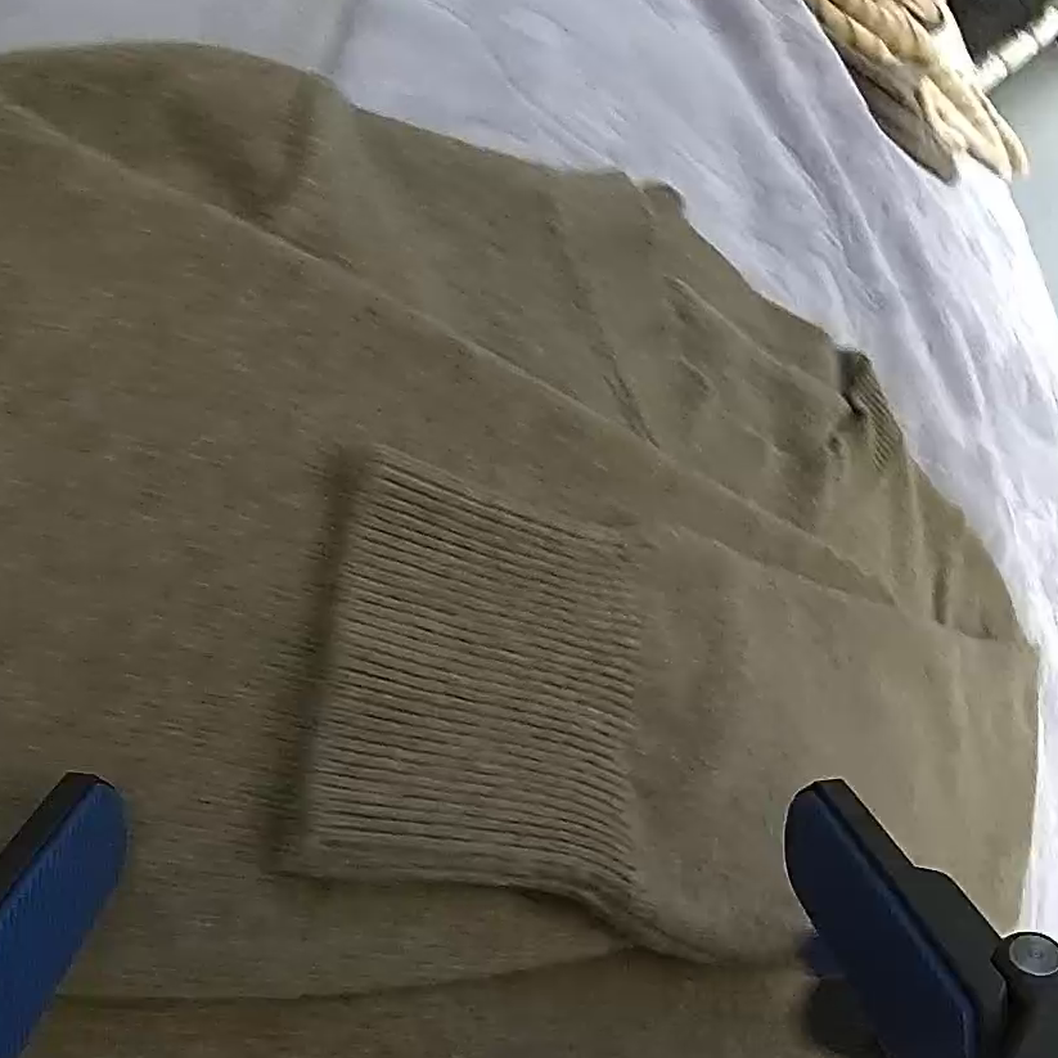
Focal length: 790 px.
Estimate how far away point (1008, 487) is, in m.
0.356
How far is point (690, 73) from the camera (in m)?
0.279
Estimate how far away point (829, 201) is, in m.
0.302
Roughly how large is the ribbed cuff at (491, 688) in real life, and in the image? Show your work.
Actual size ~ 8.3 cm
Endpoints: (460, 880), (522, 508)
Size in the image = sqrt((522 - 460)**2 + (880 - 508)**2) = 377 px
